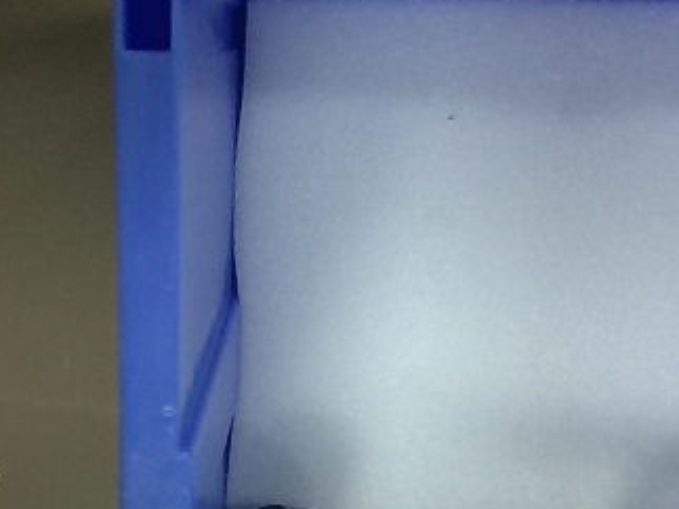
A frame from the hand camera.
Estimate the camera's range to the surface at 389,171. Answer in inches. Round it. Approx. 11 inches
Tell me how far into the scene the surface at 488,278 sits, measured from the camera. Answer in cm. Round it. Approx. 29 centimetres
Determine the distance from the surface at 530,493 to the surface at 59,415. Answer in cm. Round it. Approx. 15 centimetres
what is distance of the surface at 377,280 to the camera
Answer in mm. Approx. 288 millimetres
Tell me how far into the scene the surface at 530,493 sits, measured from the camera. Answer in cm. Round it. Approx. 30 centimetres
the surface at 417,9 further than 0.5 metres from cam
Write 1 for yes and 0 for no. 0
